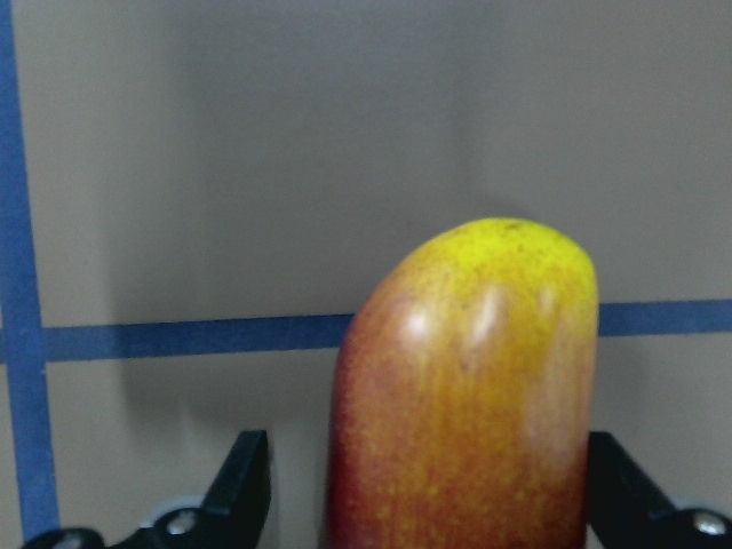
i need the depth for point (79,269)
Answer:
15.3 centimeters
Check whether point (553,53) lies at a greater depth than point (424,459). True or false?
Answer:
true
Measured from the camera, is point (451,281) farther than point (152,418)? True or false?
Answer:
false
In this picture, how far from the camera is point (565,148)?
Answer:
15.9 centimeters
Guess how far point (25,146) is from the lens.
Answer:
14.8 centimeters
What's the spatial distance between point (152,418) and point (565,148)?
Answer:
14.7 centimeters
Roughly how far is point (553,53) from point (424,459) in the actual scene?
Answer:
11.8 centimeters
